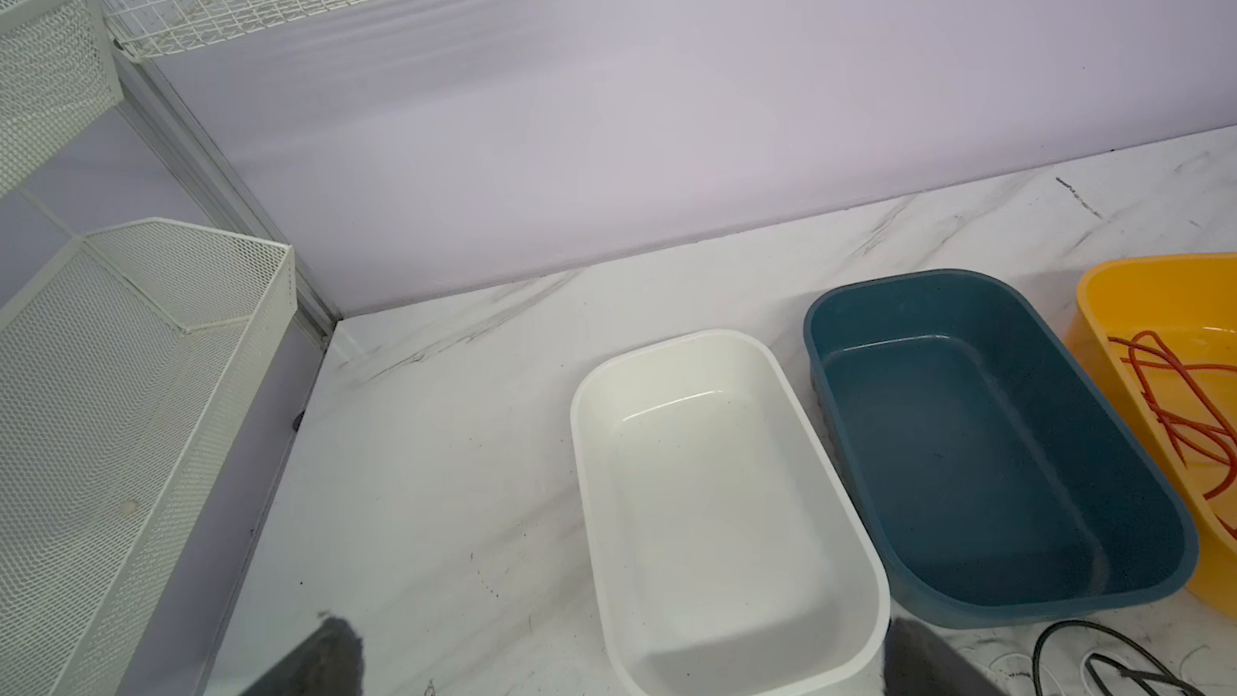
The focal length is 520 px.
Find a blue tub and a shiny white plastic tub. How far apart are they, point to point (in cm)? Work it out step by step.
Blue tub: at (1025, 518), depth ≈ 35.5 cm
Shiny white plastic tub: at (741, 589), depth ≈ 36.1 cm
Gap across the image ≈ 19.7 cm
Depth gap = 36.1 − 35.5 = 0.6 cm
Distance = √(gap across the image² + depth gap²) = √(19.7² + 0.6²) = 19.7 cm
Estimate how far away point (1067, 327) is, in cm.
44.6
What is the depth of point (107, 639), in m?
0.241
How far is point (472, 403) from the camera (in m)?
0.517
